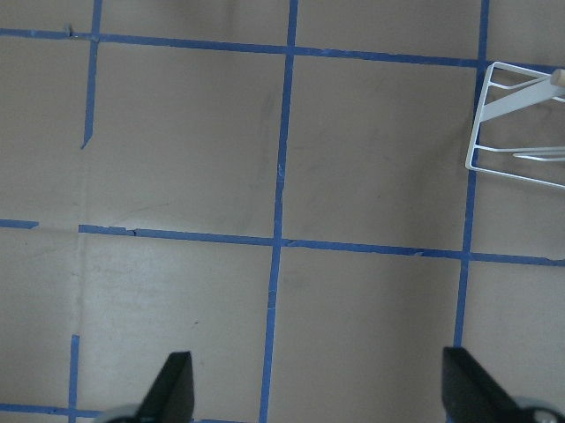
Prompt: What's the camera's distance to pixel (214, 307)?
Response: Roughly 52.0 cm.

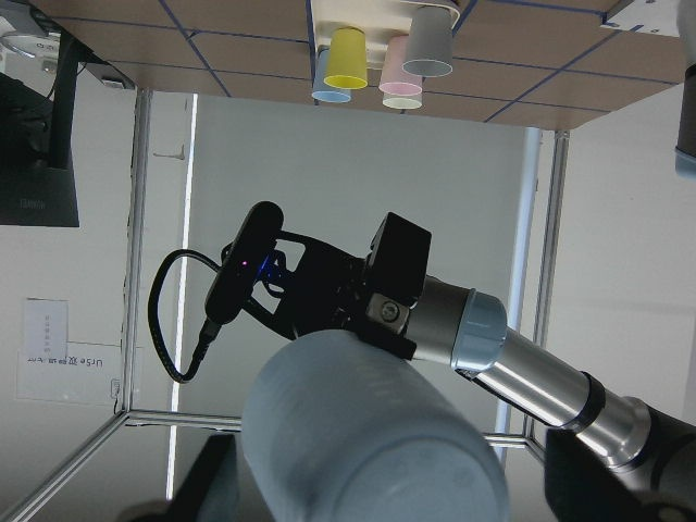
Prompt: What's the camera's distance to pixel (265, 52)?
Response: Roughly 101.3 cm.

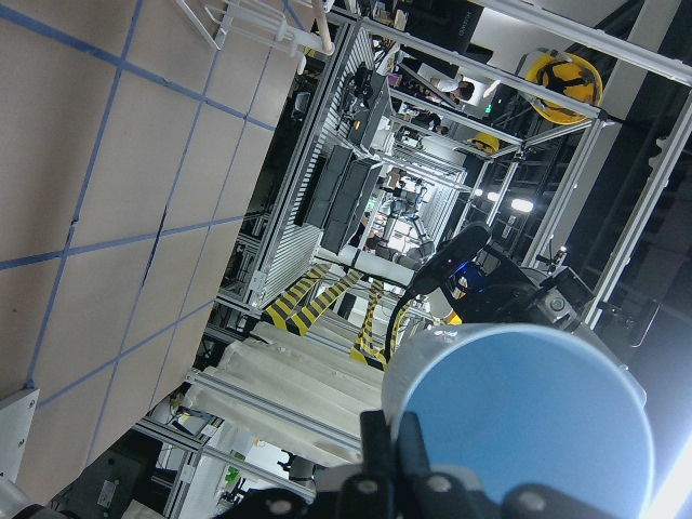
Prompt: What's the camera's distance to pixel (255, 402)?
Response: Roughly 192.6 cm.

